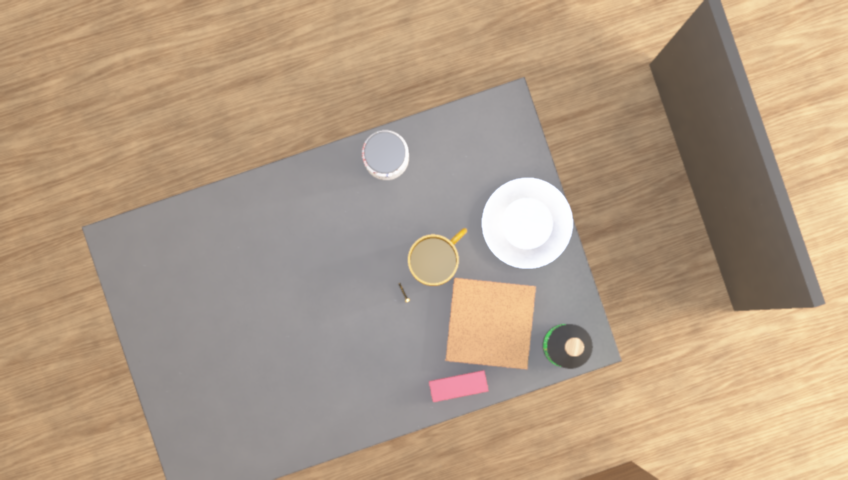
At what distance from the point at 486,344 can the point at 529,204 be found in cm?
26.0

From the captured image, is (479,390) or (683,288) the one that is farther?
(683,288)

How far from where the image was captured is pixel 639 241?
489.3 cm

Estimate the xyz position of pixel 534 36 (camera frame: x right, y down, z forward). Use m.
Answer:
(0.235, -0.433, 4.910)

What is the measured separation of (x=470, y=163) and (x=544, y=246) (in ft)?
0.65

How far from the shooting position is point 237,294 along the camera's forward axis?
4.09 meters

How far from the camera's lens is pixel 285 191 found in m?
4.10

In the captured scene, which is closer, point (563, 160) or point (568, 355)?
point (568, 355)

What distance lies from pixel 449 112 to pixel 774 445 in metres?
1.23

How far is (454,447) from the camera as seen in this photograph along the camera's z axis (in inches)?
192.03

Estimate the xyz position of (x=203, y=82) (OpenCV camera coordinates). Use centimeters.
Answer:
(-46.9, -33.5, 490.7)

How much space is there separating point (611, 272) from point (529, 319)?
2.812 feet

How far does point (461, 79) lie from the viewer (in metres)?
4.91

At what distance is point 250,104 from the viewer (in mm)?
4905

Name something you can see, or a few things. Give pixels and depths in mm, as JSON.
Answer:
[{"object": "block", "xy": [458, 386], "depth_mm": 4057}, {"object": "mug", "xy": [434, 258], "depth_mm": 4089}]

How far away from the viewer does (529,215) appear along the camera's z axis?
13.423 feet

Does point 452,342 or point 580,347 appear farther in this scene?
point 452,342

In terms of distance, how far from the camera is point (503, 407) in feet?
16.01
